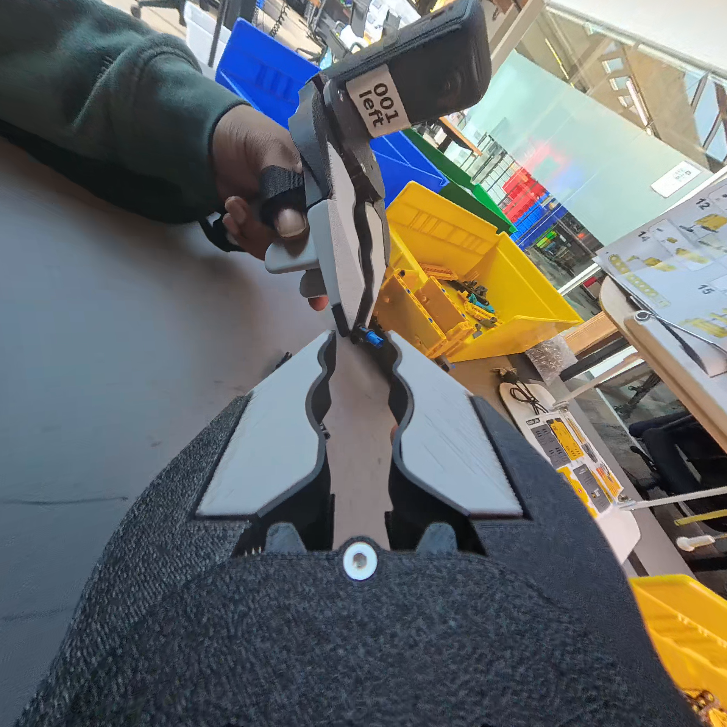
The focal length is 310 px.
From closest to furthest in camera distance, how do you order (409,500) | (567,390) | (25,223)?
(409,500) → (25,223) → (567,390)

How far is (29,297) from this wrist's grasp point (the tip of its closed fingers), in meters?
0.178

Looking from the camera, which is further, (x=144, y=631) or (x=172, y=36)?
(x=172, y=36)

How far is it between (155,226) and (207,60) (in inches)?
94.61

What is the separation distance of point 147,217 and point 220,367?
14.3cm

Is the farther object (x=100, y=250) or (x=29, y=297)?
(x=100, y=250)

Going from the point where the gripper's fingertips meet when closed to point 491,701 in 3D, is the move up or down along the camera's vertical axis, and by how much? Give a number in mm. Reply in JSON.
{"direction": "down", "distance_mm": 57}

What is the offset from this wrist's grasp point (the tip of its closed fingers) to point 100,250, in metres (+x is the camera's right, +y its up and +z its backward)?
(-0.173, 0.060, -0.048)

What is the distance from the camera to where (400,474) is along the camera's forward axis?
0.235 ft

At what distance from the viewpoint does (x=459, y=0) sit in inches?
6.05

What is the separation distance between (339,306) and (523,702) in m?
0.135

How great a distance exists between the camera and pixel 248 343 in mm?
225

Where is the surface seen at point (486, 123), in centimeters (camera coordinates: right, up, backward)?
(199.0, 387.3, -492.4)

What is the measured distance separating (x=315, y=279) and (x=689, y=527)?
334.4 centimetres

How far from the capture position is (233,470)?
71 millimetres

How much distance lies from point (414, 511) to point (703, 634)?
286 mm

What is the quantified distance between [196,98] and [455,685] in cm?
29.6

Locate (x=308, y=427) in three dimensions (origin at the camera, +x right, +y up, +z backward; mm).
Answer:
(-15, -17, -83)

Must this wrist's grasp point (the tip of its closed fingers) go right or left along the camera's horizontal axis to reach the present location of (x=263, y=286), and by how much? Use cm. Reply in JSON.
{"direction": "left", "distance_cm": 8.8}

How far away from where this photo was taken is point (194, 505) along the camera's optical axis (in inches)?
2.52

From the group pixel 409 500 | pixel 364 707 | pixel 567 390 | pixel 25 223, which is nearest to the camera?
pixel 364 707

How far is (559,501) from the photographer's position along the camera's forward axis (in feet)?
0.214

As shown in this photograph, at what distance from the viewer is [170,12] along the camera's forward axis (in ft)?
8.171

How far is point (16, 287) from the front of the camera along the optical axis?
16.1cm

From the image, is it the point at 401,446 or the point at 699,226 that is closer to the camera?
the point at 401,446

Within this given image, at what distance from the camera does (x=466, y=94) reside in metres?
0.178

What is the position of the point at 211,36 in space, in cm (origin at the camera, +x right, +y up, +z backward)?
(-88.5, 190.8, -178.0)
